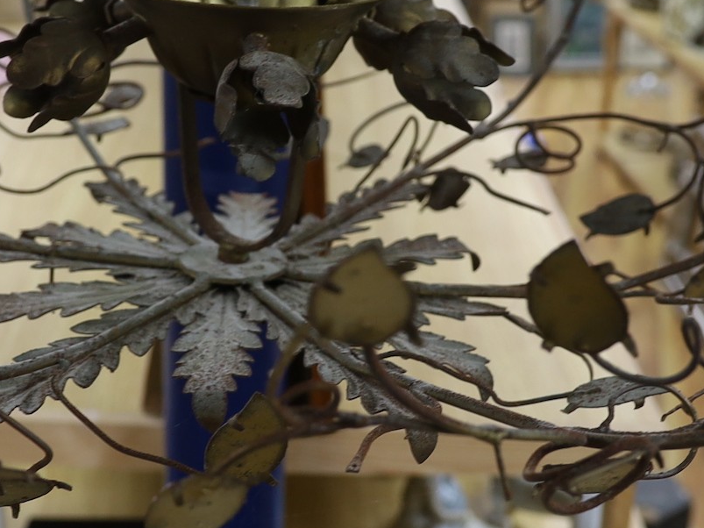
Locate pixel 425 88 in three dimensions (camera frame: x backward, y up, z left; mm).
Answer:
(-706, 85, -36)

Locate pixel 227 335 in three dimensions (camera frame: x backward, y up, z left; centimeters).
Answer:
(-72, -4, 6)

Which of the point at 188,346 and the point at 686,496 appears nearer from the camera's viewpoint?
the point at 188,346

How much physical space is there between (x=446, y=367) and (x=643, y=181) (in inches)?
192

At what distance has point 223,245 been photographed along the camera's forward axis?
2.44 ft

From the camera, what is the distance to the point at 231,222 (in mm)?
917

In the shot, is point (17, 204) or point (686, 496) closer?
point (17, 204)

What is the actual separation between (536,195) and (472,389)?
0.39 meters

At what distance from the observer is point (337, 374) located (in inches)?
27.5

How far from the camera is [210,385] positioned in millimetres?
685

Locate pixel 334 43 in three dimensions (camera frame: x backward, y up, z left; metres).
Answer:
(-0.70, 0.11, 0.01)

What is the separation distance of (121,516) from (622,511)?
64cm

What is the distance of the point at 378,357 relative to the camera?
574 mm

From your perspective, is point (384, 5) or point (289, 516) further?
point (289, 516)

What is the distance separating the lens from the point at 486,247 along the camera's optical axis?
1341mm

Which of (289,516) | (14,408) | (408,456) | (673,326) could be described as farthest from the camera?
(673,326)

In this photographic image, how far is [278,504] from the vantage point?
48.9 inches

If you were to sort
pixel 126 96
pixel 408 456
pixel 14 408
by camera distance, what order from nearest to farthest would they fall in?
1. pixel 14 408
2. pixel 126 96
3. pixel 408 456

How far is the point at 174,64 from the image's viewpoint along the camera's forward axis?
70 cm

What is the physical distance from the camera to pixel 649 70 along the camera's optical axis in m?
5.77

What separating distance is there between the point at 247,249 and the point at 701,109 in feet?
13.8

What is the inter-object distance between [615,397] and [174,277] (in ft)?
0.82

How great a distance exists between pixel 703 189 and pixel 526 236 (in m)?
0.44
